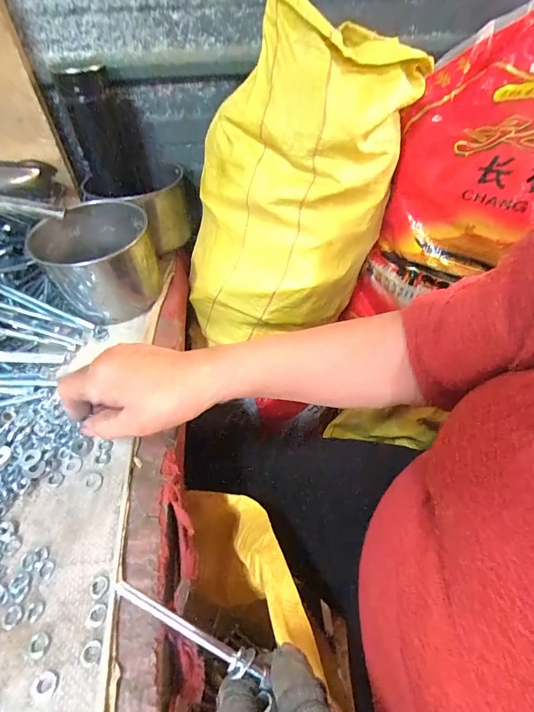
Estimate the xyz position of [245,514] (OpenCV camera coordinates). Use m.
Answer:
(-0.024, 0.174, 0.409)

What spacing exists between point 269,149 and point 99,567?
1.356ft

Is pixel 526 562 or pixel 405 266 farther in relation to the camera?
pixel 405 266

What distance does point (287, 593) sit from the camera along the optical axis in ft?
1.04

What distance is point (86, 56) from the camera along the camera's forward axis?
1.433 ft

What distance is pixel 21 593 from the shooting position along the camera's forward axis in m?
0.27

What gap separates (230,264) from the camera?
47.4 cm

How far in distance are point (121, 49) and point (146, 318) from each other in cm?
31.4

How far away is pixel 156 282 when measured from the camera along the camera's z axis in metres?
0.47

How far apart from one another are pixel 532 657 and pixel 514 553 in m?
0.04

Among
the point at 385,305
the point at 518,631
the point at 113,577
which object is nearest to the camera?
the point at 518,631

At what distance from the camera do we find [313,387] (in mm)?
338

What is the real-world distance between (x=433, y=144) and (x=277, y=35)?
0.23 metres

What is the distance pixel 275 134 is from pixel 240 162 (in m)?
0.05

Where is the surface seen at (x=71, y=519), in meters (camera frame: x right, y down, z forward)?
(-0.161, 0.135, 0.307)

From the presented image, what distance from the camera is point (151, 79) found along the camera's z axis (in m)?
0.46

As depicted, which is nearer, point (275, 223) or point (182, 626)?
point (182, 626)

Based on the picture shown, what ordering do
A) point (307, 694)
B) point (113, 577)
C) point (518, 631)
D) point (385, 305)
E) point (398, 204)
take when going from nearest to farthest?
point (518, 631)
point (307, 694)
point (113, 577)
point (398, 204)
point (385, 305)

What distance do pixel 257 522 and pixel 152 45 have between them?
0.55m

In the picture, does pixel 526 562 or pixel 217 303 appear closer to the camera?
pixel 526 562

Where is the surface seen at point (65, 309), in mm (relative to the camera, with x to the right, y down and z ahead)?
(-244, -57, 451)

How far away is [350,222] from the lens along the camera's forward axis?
0.42 metres

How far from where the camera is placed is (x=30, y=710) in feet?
0.74
